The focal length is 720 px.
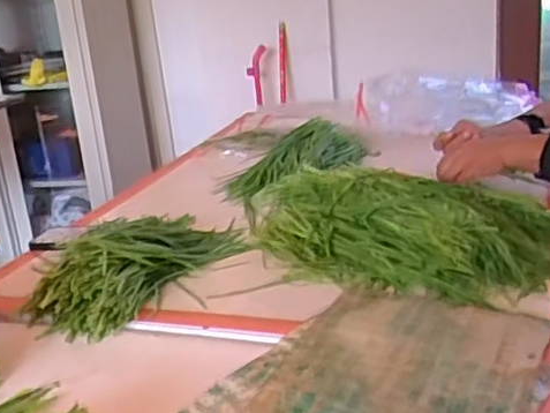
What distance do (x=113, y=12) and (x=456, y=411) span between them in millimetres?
2250

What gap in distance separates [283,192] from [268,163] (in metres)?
0.268

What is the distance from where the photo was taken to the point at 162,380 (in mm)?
765

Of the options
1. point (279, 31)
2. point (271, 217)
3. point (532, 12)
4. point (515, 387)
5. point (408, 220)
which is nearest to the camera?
point (515, 387)

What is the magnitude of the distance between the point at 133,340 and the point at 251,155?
71.3 cm

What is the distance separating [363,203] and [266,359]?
1.022ft

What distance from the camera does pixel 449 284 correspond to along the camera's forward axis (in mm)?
864

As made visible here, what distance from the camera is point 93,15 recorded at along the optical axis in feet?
8.030

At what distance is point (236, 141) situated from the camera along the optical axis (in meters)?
1.595

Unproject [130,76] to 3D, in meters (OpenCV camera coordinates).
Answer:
(-0.542, -0.488, 2.720)

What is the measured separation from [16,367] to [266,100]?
1.995m

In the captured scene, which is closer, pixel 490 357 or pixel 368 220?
pixel 490 357

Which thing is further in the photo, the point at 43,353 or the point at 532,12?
the point at 532,12

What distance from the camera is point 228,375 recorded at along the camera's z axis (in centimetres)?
71.6

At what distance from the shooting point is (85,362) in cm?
79.4

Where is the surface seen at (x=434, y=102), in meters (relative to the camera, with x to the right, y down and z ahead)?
(0.353, -0.231, 1.602)

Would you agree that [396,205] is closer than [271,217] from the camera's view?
Yes

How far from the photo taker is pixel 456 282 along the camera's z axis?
2.872ft

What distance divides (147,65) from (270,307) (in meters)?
2.146

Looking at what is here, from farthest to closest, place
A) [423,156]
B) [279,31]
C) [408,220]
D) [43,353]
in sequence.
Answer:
1. [279,31]
2. [423,156]
3. [408,220]
4. [43,353]

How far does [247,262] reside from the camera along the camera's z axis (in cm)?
97.8

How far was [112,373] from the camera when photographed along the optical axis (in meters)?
0.781

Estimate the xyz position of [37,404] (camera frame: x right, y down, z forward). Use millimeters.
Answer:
(-231, 193, 705)
